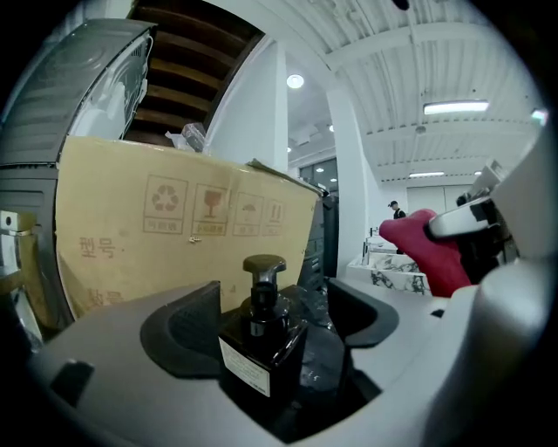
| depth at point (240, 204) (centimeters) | 19.9 |
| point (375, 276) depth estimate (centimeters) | 51.2 |
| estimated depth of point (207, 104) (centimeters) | 108.2 |
